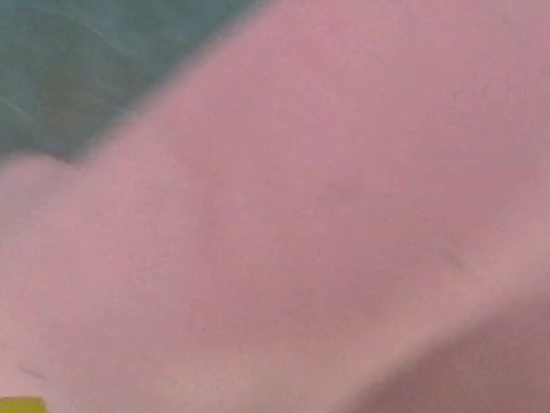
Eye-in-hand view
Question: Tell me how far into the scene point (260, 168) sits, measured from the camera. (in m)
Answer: 0.169 m

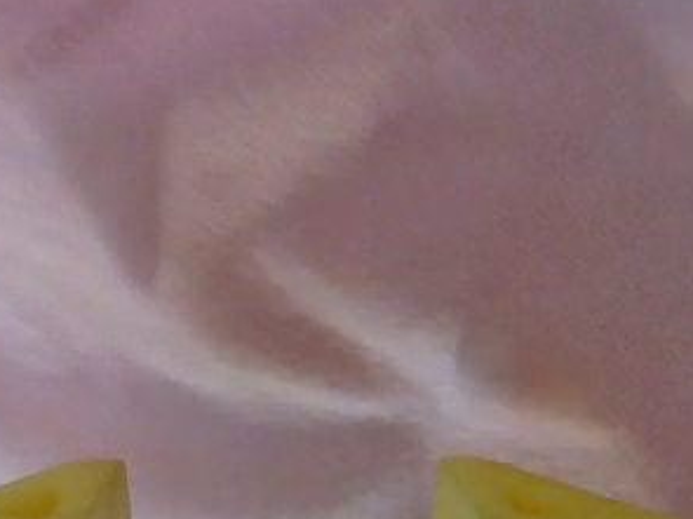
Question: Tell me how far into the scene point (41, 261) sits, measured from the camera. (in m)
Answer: 0.110 m

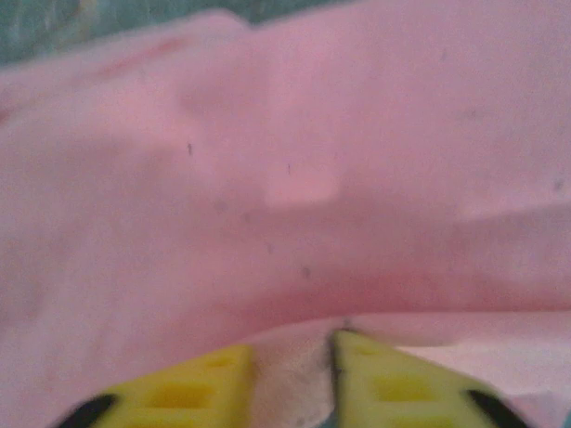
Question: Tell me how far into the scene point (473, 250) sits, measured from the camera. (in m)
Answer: 0.109 m

